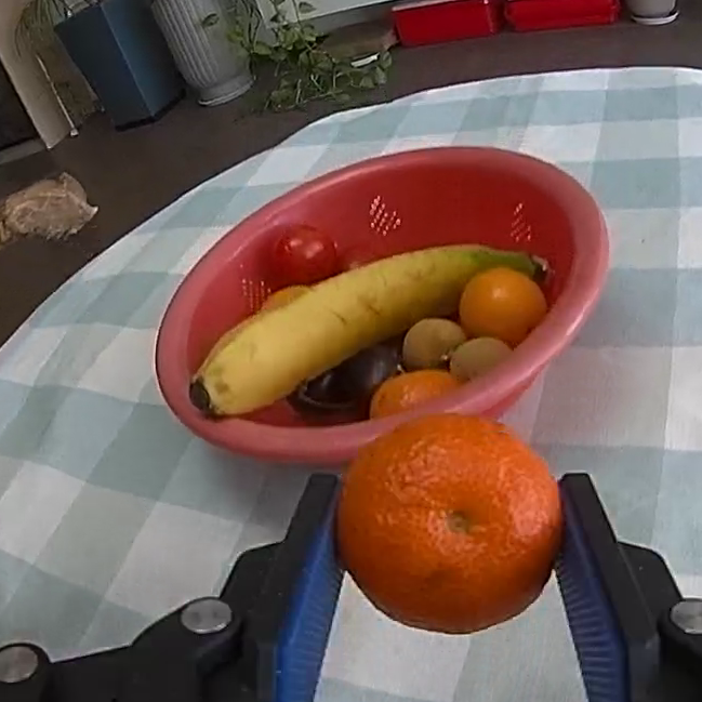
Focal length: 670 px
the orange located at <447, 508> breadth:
37 mm
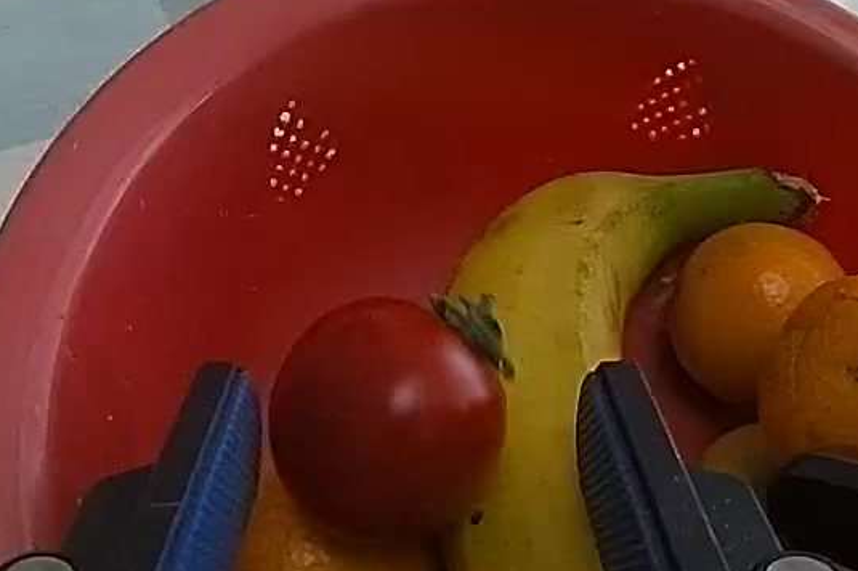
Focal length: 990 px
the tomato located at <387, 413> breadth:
30 mm
